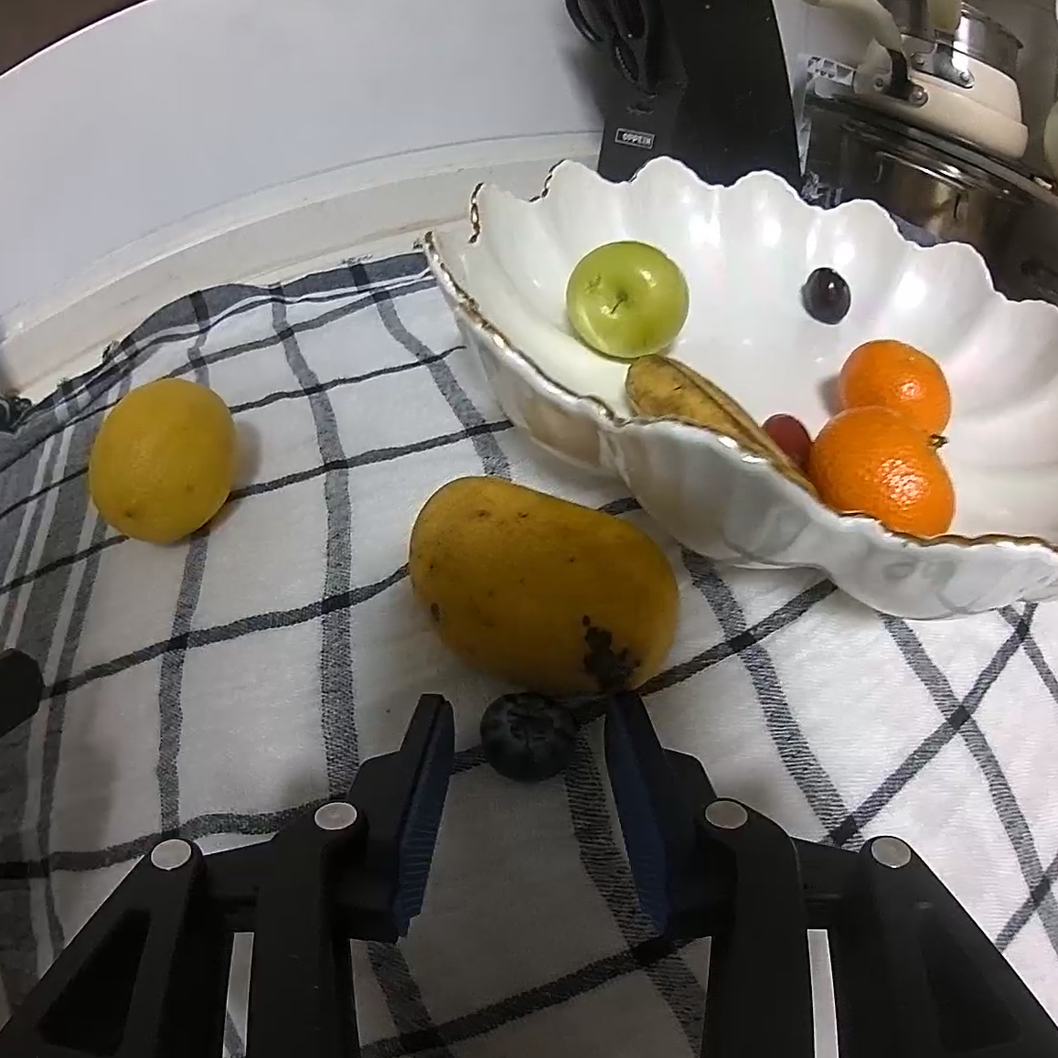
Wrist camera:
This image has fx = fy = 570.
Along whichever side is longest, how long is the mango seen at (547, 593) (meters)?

I'd guess 0.065 m.

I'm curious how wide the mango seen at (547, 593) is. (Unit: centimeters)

My estimate is 4.4 cm.

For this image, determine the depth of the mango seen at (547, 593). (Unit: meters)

Roughly 0.115 m.

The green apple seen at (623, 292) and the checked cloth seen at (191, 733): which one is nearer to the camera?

The checked cloth is closest.

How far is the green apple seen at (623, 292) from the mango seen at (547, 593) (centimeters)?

Roughly 13.5 cm.

